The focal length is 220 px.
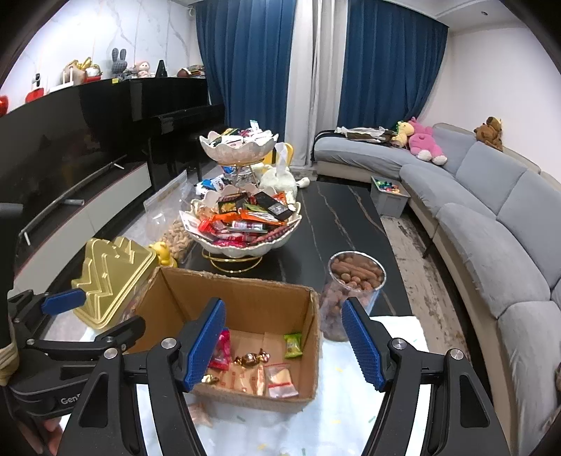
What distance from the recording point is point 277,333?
0.357m

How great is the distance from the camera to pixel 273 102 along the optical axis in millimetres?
2028

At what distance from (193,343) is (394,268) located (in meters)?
0.568

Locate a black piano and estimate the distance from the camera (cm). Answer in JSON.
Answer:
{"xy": [140, 116], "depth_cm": 125.0}

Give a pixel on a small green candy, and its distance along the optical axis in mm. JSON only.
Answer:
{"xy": [292, 345], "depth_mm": 331}

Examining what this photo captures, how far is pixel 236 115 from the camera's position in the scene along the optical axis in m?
2.161

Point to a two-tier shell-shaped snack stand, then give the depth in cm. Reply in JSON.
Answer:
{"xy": [242, 218], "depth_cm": 45.0}

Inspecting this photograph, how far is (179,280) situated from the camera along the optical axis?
297 mm

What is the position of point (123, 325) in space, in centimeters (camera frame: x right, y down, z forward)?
(-11.3, 5.9, 11.3)

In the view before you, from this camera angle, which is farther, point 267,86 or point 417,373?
point 267,86

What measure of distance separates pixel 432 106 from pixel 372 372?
304.0cm

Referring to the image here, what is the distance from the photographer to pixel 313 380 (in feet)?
0.589

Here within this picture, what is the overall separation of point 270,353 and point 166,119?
1659 mm

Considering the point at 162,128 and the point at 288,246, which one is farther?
the point at 162,128

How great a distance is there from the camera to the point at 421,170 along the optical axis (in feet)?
4.375

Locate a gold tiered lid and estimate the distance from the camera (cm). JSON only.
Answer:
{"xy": [112, 276], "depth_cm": 28.3}

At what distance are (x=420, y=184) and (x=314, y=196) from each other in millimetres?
901

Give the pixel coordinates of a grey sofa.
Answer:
[491, 224]

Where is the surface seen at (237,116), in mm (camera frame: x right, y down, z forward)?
(-537, -1446, 2169)

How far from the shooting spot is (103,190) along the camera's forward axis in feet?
3.202

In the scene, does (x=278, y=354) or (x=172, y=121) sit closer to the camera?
(x=278, y=354)

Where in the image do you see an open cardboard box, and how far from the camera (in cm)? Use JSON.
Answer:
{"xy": [245, 298], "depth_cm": 30.1}

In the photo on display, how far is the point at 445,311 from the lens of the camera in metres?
0.843
